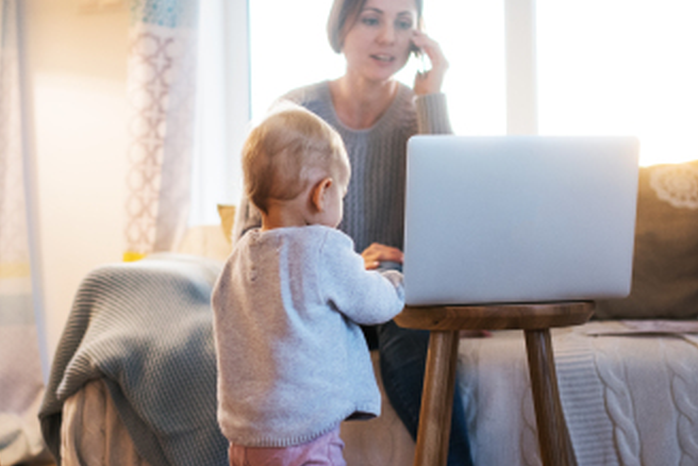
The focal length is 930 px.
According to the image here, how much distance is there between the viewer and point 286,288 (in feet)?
4.15

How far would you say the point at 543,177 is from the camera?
1281 mm

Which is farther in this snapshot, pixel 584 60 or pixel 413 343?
pixel 584 60

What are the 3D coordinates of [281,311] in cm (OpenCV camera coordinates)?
(-9, 11, 126)

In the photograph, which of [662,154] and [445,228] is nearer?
[445,228]

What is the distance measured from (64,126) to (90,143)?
10 cm

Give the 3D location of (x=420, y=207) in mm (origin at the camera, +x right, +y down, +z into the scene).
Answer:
(94, -33, 1255)

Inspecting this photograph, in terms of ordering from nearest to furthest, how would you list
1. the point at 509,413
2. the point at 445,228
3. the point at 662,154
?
1. the point at 445,228
2. the point at 509,413
3. the point at 662,154

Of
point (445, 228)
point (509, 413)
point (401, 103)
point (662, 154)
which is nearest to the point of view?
point (445, 228)

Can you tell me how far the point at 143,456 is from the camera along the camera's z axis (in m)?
1.77

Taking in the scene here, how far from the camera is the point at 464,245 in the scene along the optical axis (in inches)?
50.3

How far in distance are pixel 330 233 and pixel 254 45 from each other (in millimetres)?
1828

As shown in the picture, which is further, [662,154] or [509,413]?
[662,154]

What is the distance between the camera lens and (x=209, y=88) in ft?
9.39

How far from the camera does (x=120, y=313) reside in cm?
185

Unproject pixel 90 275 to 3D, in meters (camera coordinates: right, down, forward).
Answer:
(-0.55, 0.09, 1.95)

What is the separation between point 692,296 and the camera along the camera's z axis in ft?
7.42

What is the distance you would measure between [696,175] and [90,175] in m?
1.72

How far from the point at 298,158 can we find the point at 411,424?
653 millimetres

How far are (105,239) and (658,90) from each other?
1699 mm

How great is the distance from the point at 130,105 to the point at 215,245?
485 mm

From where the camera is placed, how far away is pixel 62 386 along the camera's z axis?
1809 mm

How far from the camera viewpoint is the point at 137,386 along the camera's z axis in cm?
175
